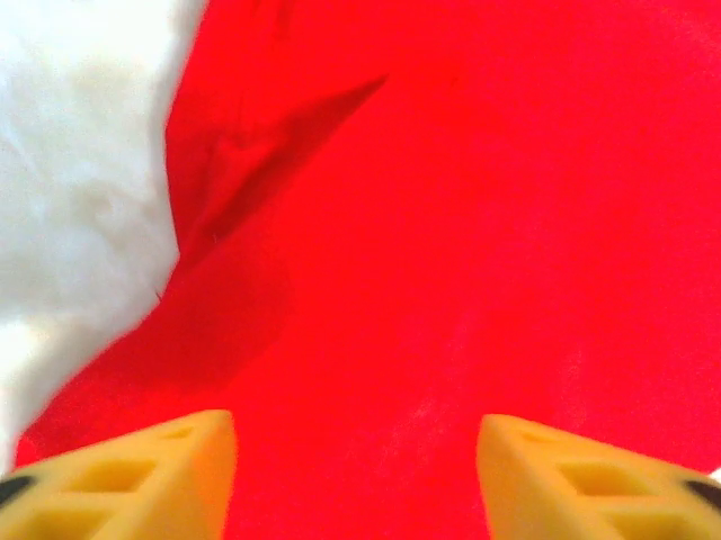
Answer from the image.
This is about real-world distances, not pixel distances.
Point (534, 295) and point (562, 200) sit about 5.0 centimetres from each other.
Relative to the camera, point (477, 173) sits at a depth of 21.3 centimetres.
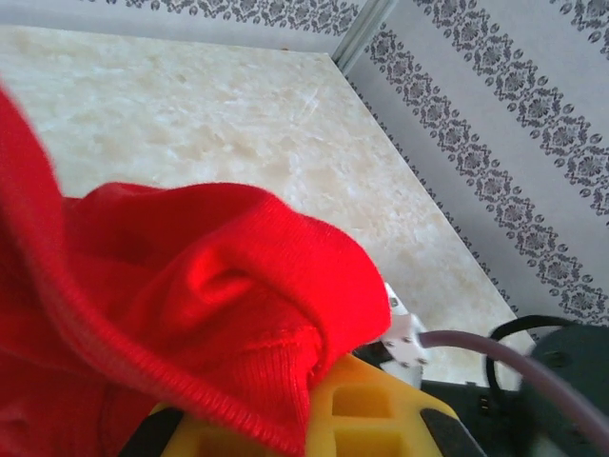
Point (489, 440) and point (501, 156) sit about 56.9 centimetres from each other.
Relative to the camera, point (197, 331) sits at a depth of 7.0 centimetres.
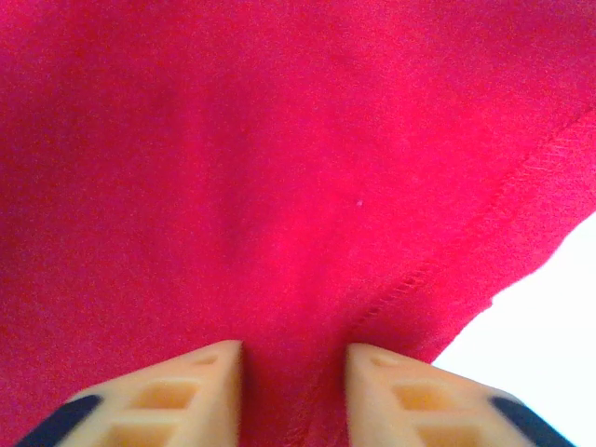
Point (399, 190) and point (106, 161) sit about 8.2 centimetres from each other.
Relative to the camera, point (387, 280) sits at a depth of 8.5 centimetres.
